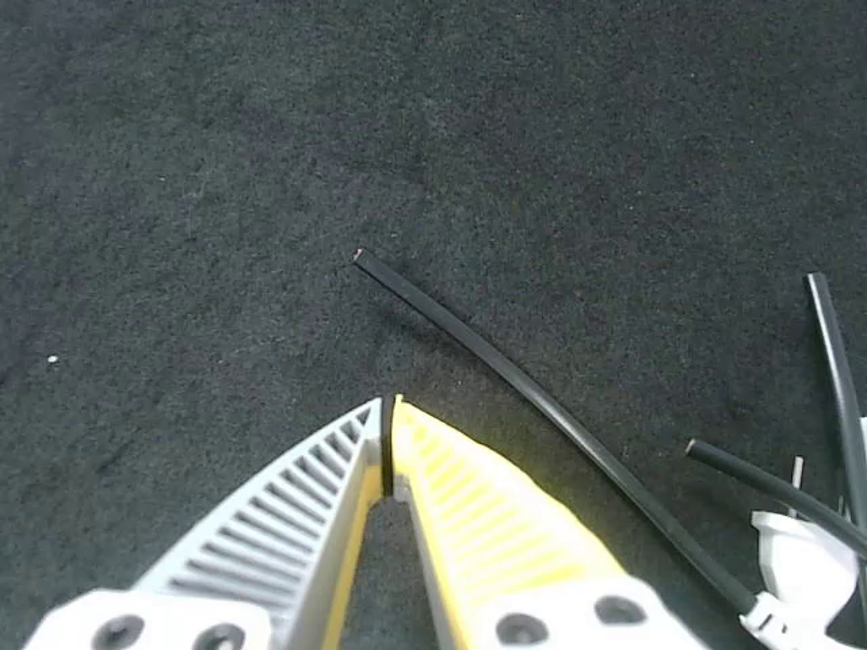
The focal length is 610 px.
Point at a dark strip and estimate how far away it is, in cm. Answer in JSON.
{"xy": [435, 312], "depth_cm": 17.6}
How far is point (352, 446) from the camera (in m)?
0.114
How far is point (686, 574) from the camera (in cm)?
15.2
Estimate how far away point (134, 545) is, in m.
0.155
